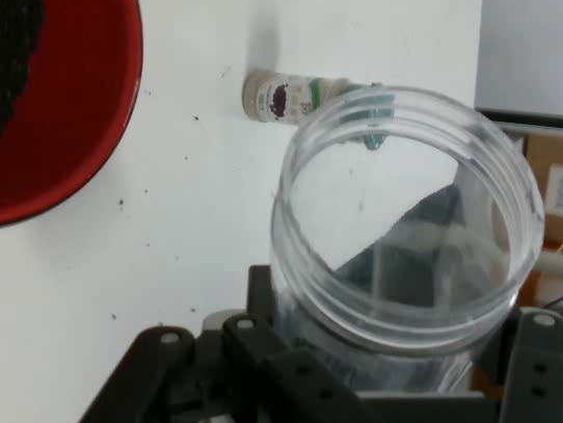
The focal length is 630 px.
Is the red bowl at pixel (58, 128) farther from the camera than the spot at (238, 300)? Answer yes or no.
No
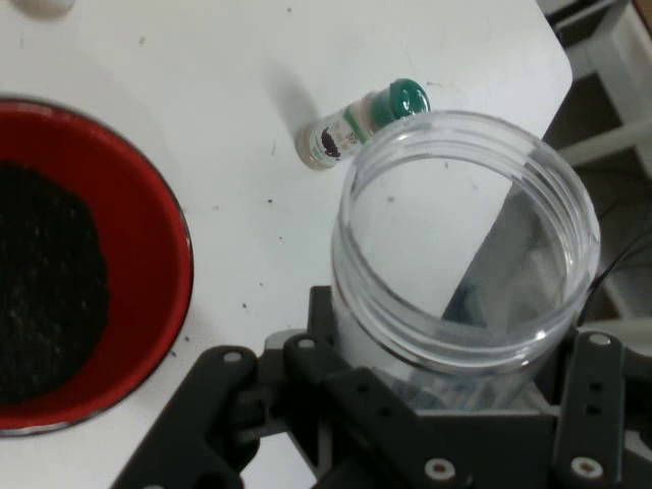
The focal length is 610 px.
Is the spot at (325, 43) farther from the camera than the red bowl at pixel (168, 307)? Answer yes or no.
Yes
